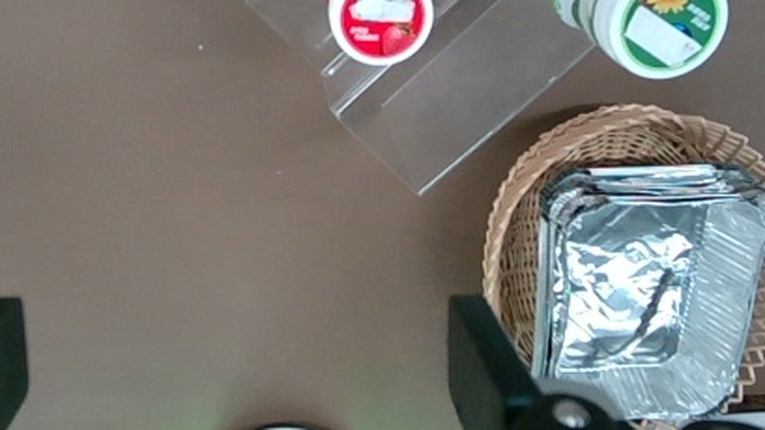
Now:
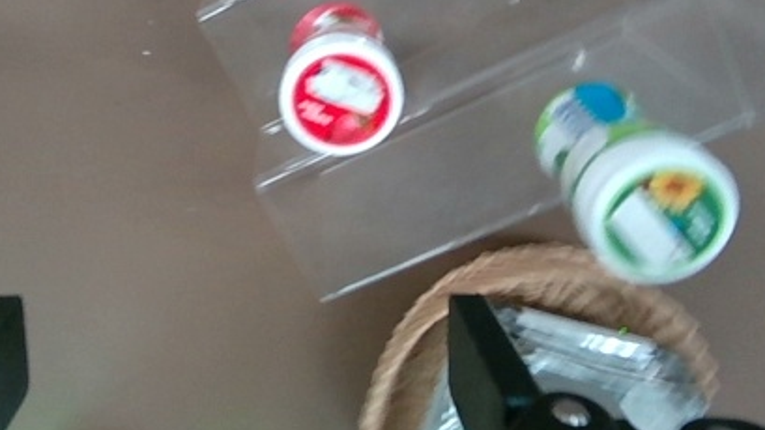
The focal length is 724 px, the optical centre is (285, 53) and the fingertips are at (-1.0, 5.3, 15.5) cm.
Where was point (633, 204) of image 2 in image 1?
[641, 15]
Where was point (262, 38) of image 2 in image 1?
out of view
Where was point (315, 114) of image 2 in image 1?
[365, 35]
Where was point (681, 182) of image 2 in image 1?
out of view
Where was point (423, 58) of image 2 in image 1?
out of view
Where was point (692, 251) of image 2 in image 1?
[702, 37]
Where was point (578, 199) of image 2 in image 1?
[597, 27]
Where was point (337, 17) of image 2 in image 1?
out of view
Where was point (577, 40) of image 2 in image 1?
out of view
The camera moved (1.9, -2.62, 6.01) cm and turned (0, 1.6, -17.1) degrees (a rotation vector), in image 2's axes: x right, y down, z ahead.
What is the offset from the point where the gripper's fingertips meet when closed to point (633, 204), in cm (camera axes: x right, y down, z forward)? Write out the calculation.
Same point in image 1: (641, 15)
Lens distortion: small
Without the rotation = (641, 15) rotated by (0, -1.6, 17.1) degrees = (612, 117)
Disparity in y = 117 - 204 = -87 px
Pixels from centre = 117 - 53 = 64 px
Depth = (focal length * move down - pixels from centre * move ahead) / disparity = (724 * (-2.62) - 64 * 6.01) / (-87) = (-1896.88 - 384.64) / (-87) = -2281.52 / (-87) = 26.2 cm
Right of the camera = (x - centre x) * depth / focal length = (633 - 285) * 26.2 / 724 = 12.6 cm
Down from the camera = (y - centre y) * depth / focal length = (204 - 53) * 26.2 / 724 = 5.5 cm
From the fingertips = (right, down, depth) - fingertips = (12.6, 5.5, 26.2) - (-1.0, 5.3, 15.5) = (13.6, 0.2, 10.7) cm
Is that point where the fingertips would close? no
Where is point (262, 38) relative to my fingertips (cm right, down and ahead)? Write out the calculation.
Same point in image 1: out of view, so can't triangulate
Depth by eye: about 40.4 cm
Right of the camera = (x - centre x) * depth / focal length = (262 - 285) * 40.4 / 724 = -1.3 cm
Down from the camera = (y - centre y) * depth / focal length = (38 - 53) * 40.4 / 724 = -0.8 cm
From the fingertips = (right, down, depth) - fingertips = (-1.3, -0.8, 40.4) - (-1.0, 5.3, 15.5) = (-0.3, -6.1, 24.9) cm
Is that point where the fingertips would close? no
